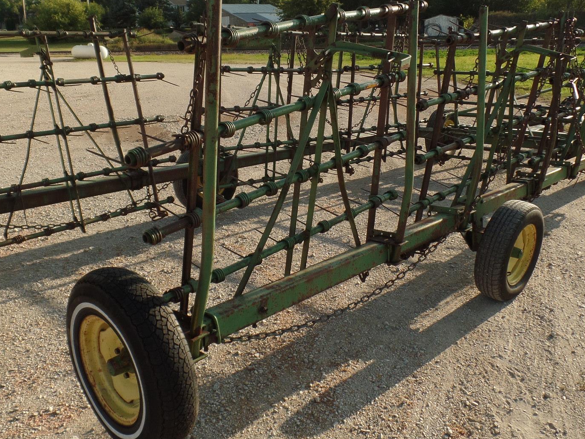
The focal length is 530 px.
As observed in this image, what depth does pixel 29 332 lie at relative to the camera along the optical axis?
3963 mm

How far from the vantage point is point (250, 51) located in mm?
32089

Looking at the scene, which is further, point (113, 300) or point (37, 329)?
point (37, 329)

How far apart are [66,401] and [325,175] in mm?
5428

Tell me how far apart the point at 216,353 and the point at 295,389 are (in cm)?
67

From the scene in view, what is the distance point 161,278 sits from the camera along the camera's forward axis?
4.83 metres

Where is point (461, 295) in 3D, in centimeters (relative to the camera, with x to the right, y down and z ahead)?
(148, 66, 469)

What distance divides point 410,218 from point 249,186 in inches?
90.6

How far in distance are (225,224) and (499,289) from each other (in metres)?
3.14

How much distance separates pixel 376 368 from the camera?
3.70 metres

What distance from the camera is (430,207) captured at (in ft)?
14.6

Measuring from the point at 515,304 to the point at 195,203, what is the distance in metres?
3.08

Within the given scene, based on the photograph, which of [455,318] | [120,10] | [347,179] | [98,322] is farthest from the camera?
[120,10]

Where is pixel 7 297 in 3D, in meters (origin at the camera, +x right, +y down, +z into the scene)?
(-2.42, 0.66, 4.46)

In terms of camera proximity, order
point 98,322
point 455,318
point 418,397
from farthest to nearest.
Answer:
point 455,318
point 418,397
point 98,322

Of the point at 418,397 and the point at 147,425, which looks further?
the point at 418,397

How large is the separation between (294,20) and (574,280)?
3653mm

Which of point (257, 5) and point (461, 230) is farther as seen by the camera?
point (257, 5)

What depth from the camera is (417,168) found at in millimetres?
8514

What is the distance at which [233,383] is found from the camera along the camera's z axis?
3492 mm

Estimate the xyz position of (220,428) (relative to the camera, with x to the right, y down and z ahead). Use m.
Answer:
(-0.42, 1.21, 3.12)

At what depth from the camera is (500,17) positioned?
41.1m

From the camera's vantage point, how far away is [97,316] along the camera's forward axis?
8.94 feet
